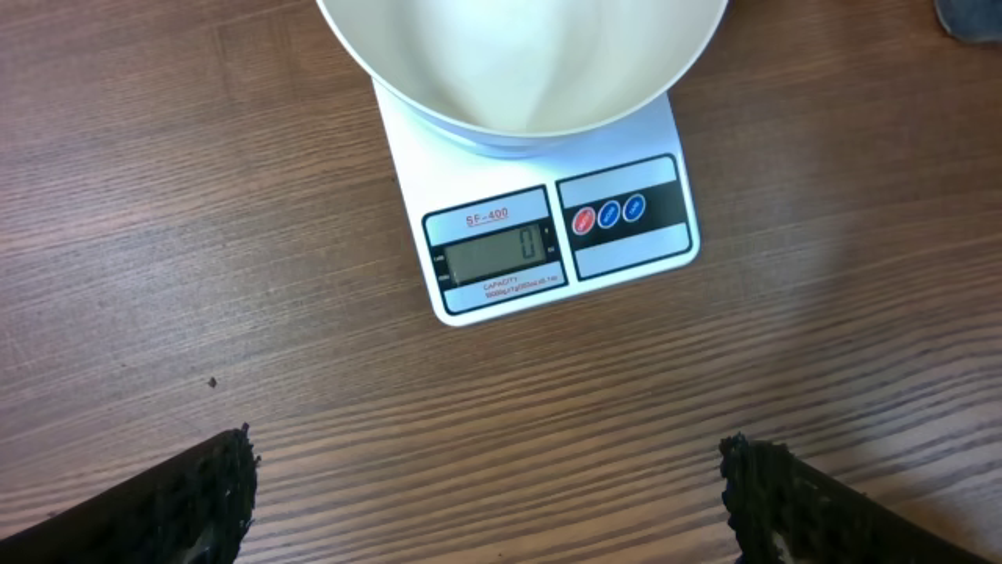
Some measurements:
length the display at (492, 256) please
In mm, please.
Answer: 50
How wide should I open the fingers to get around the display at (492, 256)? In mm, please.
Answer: 21
